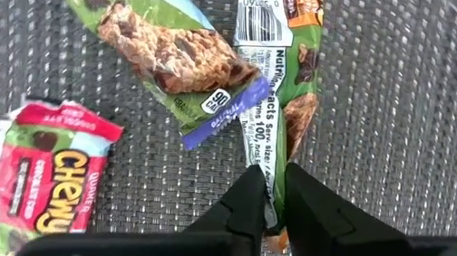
So, the red bar located at (34, 179) or the purple-edged bar located at (160, 48), which would you say is farther from the gripper's fingertips?
The red bar.
Toward the red bar located at (34, 179): must the orange-green granola bar located at (280, 70) shift left or right in the frame?
Left.
